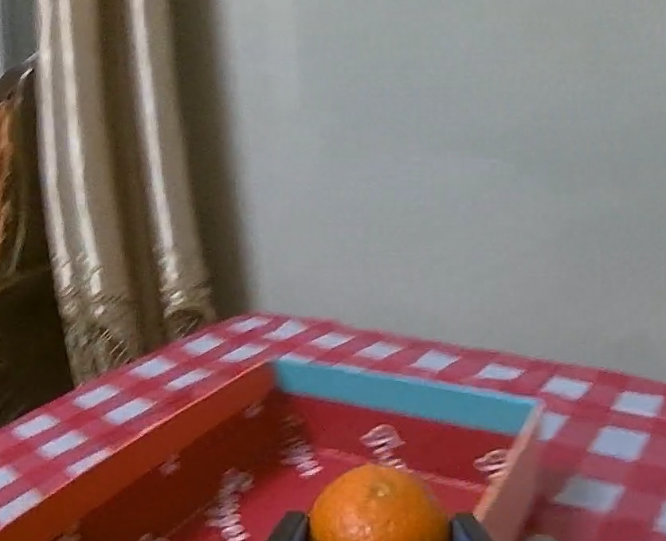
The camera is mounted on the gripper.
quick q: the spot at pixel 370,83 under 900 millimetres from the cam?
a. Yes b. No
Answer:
a
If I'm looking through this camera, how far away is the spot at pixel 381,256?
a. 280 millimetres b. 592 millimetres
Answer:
b
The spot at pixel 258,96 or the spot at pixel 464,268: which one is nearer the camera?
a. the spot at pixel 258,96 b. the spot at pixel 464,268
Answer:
b
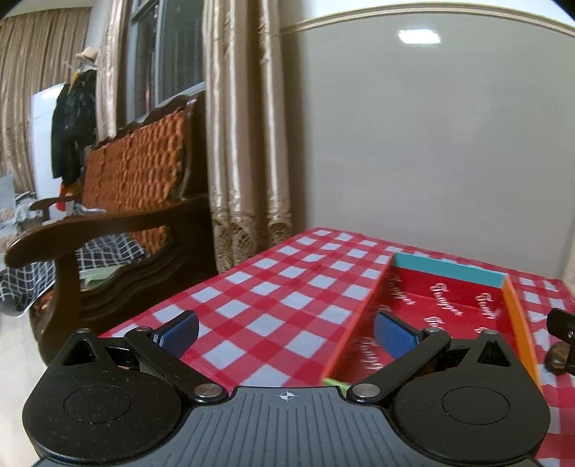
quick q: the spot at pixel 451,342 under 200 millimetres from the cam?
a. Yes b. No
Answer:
a
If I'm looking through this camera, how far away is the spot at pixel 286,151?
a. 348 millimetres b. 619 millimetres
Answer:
b
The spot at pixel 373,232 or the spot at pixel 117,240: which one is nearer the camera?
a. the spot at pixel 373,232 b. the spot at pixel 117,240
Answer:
a
